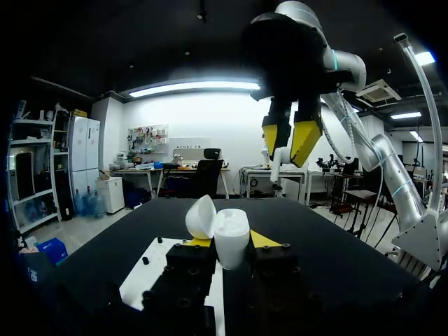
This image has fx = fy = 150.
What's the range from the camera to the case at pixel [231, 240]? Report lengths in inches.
3.7 in from the camera.
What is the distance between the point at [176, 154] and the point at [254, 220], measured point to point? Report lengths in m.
It's about 2.794 m.
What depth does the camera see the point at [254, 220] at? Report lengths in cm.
Maybe 45.1 cm.
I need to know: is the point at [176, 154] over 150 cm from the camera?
yep
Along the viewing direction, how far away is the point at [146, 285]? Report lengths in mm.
Roughly 146 mm from the viewpoint.
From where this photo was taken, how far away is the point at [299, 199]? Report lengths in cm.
That's 250.8 cm.
